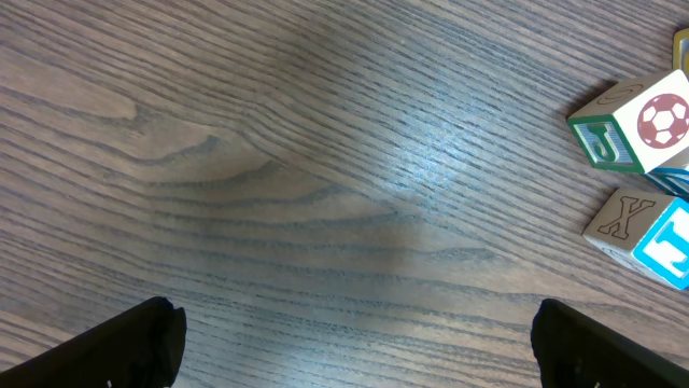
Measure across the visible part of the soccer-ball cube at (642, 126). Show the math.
True size ≈ 3.8 cm
Endpoints: (618, 85), (664, 162)
Apparent size = √((664 - 618)² + (162 - 85)²) = 90 px
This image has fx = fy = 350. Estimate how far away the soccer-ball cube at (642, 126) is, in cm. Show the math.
Distance from the camera = focal length · true size / apparent size = 350 · 3.8 / 90 = 14.8 cm
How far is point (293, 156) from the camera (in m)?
0.169
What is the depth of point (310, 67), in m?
0.163
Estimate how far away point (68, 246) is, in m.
0.172
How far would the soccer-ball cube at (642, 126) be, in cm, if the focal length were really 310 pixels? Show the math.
Distance from the camera = focal length · true size / apparent size = 310 · 3.8 / 90 = 13.1 cm
